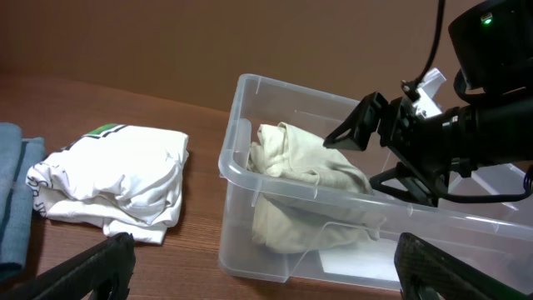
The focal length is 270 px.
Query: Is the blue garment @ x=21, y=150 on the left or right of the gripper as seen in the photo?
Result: Left.
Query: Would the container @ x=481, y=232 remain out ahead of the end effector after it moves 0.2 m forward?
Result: No.
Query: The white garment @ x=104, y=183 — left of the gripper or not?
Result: Yes.
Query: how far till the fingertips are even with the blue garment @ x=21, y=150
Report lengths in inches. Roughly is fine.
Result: Approximately 8 in.
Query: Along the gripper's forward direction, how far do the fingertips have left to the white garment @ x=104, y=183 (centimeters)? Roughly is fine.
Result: Approximately 16 cm.
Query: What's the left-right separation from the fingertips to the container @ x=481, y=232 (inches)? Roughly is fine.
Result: 7 in to the right.
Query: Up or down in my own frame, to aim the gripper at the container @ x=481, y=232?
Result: Down.
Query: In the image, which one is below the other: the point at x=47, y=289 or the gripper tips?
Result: The point at x=47, y=289.
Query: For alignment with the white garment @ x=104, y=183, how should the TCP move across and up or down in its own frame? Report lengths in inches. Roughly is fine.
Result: 7 in to the left; 3 in down.
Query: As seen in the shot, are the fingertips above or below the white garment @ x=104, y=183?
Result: Below.
